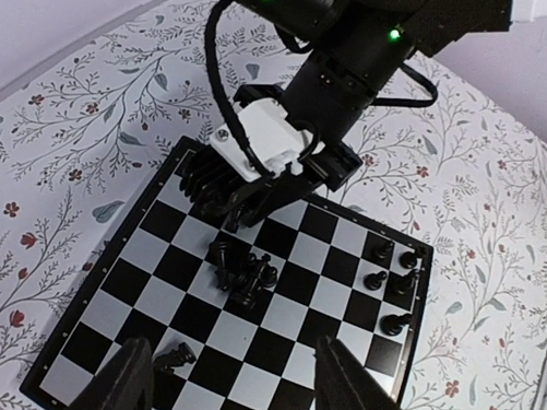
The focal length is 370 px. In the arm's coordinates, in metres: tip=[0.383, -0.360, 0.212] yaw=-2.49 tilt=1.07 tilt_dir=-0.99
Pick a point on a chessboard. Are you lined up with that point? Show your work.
Chessboard: pixel (150, 288)
Where the gripper would land if lowered straight down: (200, 382)
Error right in the picture: about -0.043 m
Error up in the picture: about 0.074 m
Picture right, in the arm's axes = (cos(yaw), sin(yaw)) = (cos(-2.49), sin(-2.49)) = (-0.795, -0.606)
Picture up, in the arm's axes = (-sin(yaw), cos(yaw)) = (0.606, -0.795)
Move = error right * picture right + error up * picture up = -0.043 * (-0.795, -0.606) + 0.074 * (0.606, -0.795) = (0.079, -0.033) m
Goal = tip + move = (0.383, -0.360) + (0.079, -0.033) = (0.462, -0.393) m
Length of the move = sqrt(0.079^2 + (-0.033)^2) = 0.086 m
Lined up (within 0.02 m)? 0.086 >= 0.02, so no
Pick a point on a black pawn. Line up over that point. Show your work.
Black pawn: pixel (392, 323)
Where the gripper would land if lowered straight down: (200, 382)
Error right in the picture: about 0.159 m
Error up in the picture: about 0.042 m
Picture right, in the arm's axes = (cos(yaw), sin(yaw)) = (cos(-2.49), sin(-2.49)) = (-0.795, -0.606)
Picture up, in the arm's axes = (-sin(yaw), cos(yaw)) = (0.606, -0.795)
Move = error right * picture right + error up * picture up = 0.159 * (-0.795, -0.606) + 0.042 * (0.606, -0.795) = (-0.101, -0.130) m
Goal = tip + move = (0.383, -0.360) + (-0.101, -0.130) = (0.282, -0.490) m
Length of the move = sqrt((-0.101)^2 + (-0.130)^2) = 0.165 m
Already lined up (within 0.02 m)? 0.165 >= 0.02, so no
